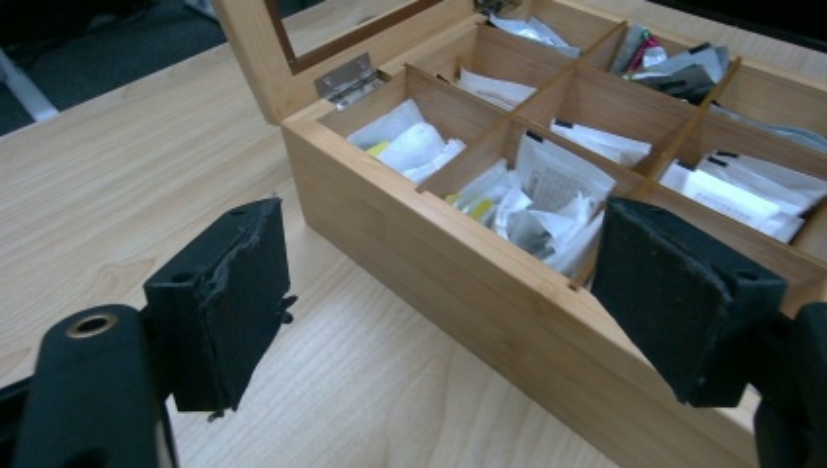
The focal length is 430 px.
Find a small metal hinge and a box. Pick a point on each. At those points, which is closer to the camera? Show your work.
Small metal hinge: pixel (346, 84), depth ≈ 22.3 cm
Box: pixel (521, 312), depth ≈ 16.0 cm
Depths: 16.0 < 22.3
Closer to the camera: box
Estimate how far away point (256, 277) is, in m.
0.075
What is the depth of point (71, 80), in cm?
150.7
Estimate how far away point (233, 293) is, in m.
0.067
